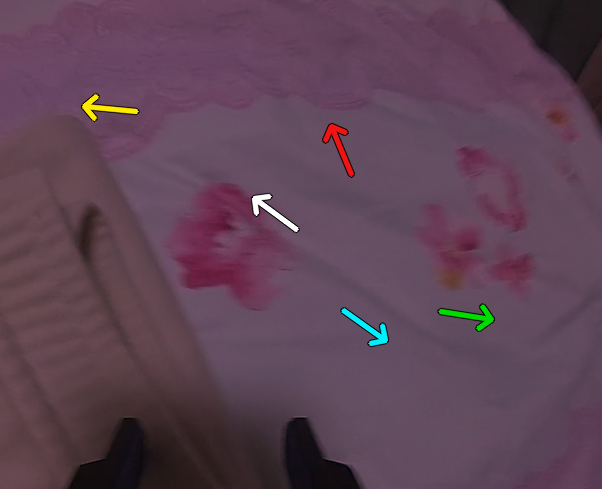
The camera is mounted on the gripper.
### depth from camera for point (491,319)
237 millimeters

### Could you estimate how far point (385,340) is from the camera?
206 millimeters

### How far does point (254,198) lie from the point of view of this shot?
218 millimeters

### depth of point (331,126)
251 millimeters

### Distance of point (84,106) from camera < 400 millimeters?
Yes

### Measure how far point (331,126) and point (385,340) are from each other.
132 millimeters

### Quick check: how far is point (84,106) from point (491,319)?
276 millimeters

